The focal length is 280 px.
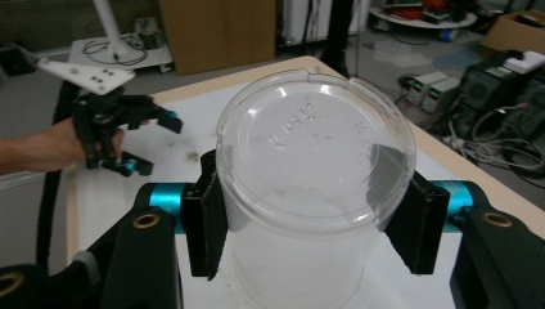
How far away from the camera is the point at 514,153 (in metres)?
1.429

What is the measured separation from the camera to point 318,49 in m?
2.187

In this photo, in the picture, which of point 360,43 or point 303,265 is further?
point 360,43

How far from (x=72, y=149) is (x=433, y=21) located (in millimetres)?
2859

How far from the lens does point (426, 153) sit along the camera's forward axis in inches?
19.07

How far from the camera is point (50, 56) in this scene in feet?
6.655

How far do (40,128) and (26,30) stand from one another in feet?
2.972

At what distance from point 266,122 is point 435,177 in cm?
41.6

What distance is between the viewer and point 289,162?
78 mm

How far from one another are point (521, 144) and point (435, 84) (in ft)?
1.741

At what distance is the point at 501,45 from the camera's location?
1993 millimetres

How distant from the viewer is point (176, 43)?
71.34 inches

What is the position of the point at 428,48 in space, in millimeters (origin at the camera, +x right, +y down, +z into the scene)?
(1341, -905, 2377)

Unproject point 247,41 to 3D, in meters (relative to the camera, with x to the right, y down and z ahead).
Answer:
(-0.175, -0.797, 1.982)

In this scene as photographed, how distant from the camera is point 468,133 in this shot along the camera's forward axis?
1443 mm

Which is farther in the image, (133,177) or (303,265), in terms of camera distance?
(133,177)

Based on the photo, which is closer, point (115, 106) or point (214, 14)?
point (115, 106)

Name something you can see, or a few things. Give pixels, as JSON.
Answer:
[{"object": "clear plastic cup", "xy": [315, 148]}]
